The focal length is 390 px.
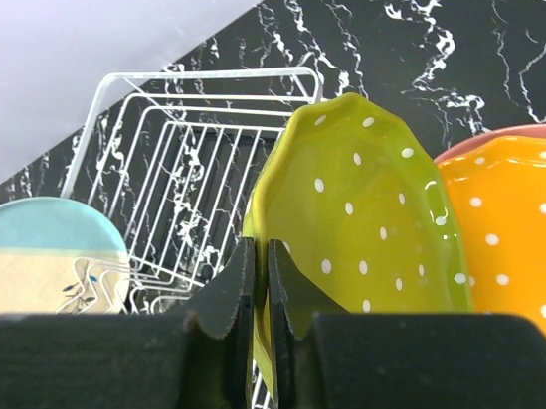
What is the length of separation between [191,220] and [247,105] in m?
0.16

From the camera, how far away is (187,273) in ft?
1.57

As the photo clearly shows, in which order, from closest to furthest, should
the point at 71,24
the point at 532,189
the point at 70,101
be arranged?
the point at 532,189 < the point at 71,24 < the point at 70,101

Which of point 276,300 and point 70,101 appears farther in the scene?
point 70,101

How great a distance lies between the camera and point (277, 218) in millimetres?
168

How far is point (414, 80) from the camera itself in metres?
0.39

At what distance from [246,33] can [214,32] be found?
0.06 meters

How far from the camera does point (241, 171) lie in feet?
1.56

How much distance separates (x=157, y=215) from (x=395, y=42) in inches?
14.36

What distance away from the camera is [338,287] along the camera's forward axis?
0.601ft

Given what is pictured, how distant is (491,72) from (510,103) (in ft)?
0.12

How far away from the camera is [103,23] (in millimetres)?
510

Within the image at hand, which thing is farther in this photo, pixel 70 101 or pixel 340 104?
pixel 70 101

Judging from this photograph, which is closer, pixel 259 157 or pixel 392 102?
pixel 392 102

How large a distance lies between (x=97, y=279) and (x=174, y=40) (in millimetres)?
353

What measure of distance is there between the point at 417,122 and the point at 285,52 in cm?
19.9

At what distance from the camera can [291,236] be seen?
17.2cm

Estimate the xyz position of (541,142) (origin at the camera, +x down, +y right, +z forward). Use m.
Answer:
(-0.044, 0.189, 0.273)

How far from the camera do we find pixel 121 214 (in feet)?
1.88

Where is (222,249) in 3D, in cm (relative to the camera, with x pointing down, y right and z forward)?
(5.3, -6.0, 46.2)

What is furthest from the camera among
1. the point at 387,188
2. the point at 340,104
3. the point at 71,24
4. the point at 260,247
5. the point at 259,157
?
the point at 71,24

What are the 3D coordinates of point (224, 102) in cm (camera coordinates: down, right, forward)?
(-13.7, -6.6, 52.0)

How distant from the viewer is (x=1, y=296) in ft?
1.33
